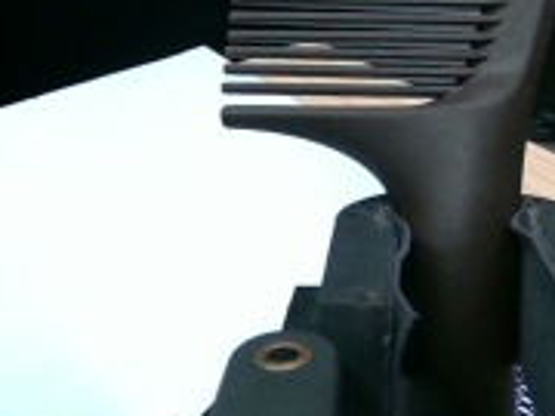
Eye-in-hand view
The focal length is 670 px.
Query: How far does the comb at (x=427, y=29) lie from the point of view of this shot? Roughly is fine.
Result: 10 cm
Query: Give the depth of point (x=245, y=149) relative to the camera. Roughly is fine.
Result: 39 cm
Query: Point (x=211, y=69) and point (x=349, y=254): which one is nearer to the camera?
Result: point (x=349, y=254)
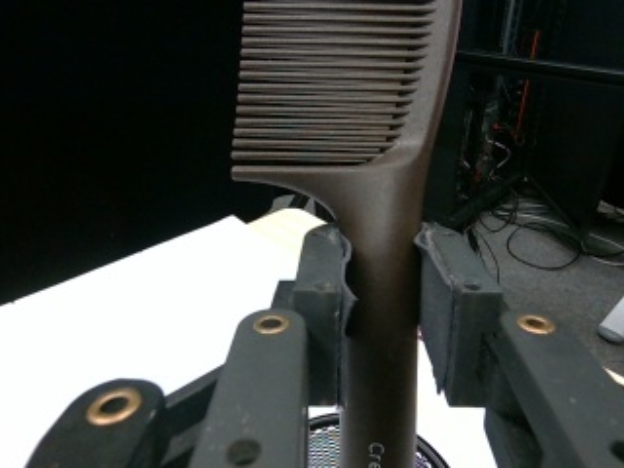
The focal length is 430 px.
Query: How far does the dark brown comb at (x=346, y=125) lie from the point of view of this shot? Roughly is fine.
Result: 10 cm
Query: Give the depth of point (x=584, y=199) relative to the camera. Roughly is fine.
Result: 142 cm
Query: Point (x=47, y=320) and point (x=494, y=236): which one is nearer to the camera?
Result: point (x=47, y=320)
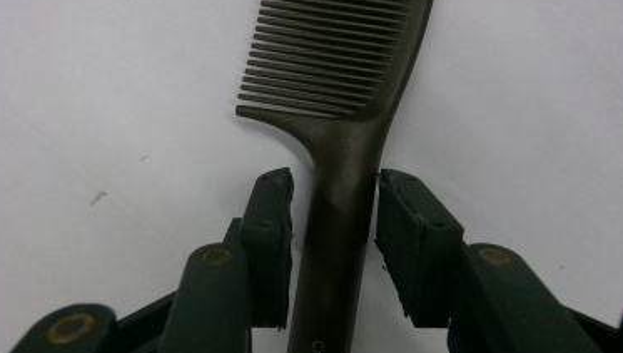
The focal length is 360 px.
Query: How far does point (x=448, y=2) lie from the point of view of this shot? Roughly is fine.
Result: 12 cm
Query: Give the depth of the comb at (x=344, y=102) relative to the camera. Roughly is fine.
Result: 9 cm
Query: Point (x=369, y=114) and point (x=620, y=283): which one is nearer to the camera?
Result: point (x=369, y=114)
